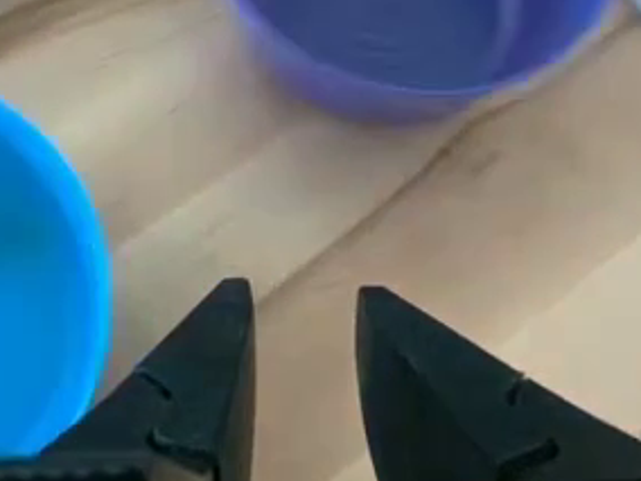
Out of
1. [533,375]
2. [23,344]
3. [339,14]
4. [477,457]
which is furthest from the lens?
[339,14]

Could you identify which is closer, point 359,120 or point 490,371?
point 490,371

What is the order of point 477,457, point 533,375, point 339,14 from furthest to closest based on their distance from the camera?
point 339,14
point 533,375
point 477,457

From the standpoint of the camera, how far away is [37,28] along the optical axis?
223mm

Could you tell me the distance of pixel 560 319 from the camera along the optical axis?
0.224m

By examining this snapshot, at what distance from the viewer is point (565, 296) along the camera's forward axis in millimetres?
226

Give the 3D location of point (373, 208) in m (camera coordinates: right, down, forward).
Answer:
(0.015, -0.010, 0.224)

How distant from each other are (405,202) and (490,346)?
1.91 inches

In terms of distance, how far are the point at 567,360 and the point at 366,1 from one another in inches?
5.07

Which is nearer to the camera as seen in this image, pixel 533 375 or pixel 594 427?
pixel 594 427

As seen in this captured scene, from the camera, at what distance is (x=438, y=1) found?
246 millimetres

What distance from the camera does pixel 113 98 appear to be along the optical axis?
8.70 inches

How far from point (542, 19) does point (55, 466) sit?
223 millimetres

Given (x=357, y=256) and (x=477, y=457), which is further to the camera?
(x=357, y=256)

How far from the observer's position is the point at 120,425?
2.55 inches

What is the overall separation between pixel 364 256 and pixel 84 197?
88 mm

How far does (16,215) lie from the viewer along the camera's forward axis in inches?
7.86

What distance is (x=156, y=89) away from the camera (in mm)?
224

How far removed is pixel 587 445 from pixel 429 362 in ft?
0.066

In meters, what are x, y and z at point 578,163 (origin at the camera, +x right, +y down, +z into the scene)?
(0.081, -0.025, 0.238)

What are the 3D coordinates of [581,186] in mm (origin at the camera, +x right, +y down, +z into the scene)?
(80, -17, 236)

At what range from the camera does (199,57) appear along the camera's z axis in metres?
0.228

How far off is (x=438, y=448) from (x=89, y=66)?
0.607 feet
